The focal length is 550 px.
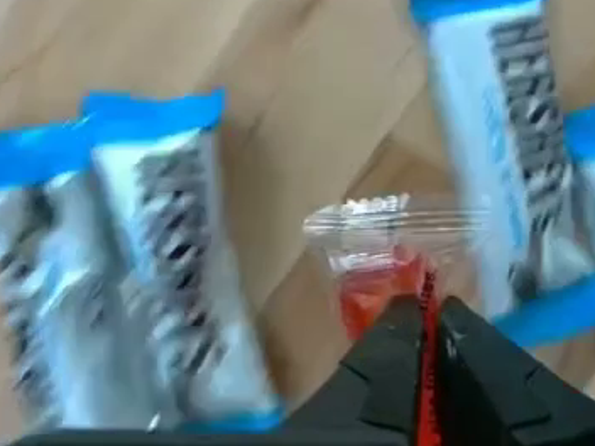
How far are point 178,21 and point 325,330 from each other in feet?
0.276

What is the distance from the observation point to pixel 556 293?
5.05 inches

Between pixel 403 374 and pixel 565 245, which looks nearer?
pixel 403 374

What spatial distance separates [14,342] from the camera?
133mm

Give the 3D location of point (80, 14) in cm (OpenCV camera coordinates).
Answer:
(-4.9, -4.8, 13.5)

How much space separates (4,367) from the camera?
15.1cm

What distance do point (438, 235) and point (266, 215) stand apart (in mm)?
43

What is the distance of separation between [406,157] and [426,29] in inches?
1.21

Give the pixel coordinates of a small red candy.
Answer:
(377, 282)

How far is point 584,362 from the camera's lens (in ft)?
0.463

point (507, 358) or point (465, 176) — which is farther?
point (465, 176)

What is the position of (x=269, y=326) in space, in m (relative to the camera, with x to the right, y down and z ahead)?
(-0.007, 0.027, 0.144)

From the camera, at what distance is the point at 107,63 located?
5.37 inches

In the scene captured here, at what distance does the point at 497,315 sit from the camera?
0.422 ft

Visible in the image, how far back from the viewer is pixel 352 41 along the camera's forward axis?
0.132 m

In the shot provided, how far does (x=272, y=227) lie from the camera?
14.0 centimetres
